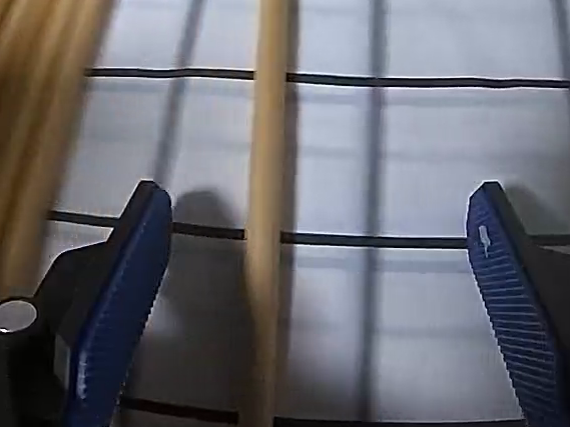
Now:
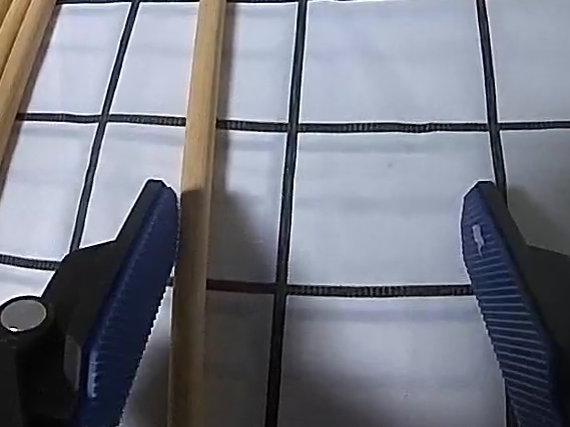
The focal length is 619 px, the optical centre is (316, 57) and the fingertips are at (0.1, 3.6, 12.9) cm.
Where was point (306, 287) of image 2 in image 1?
[391, 238]
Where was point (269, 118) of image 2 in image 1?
[344, 72]
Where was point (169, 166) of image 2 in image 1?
[241, 121]
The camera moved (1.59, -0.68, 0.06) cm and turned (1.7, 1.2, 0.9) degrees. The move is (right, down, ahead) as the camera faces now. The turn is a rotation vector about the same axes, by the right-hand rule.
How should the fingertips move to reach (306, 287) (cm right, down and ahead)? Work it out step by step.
In image 1: (391, 238)
Lens distortion: small
Corrected for the turn = (391, 238) rotated by (-1.7, -1.2, -0.9) degrees = (381, 257)
Parallax in x = 381 - 306 = 75 px
Pixels from centre = 381 - 316 = 65 px
Depth = (focal length · move right - pixels from centre · move ahead) / parallax = (619 · 1.59 - 65 · 0.06) / 75 = (984.21 - 3.9) / 75 = 980.31 / 75 = 13.1 cm
Right of the camera ≈ -0.2 cm
Down from the camera ≈ 5.1 cm
From the fingertips = (right, down, depth) - fingertips = (-0.2, 5.1, 13.1) - (0.1, 3.6, 12.9) = (-0.3, 1.5, 0.2) cm
If I closed now, would that point be between the fingertips? maybe
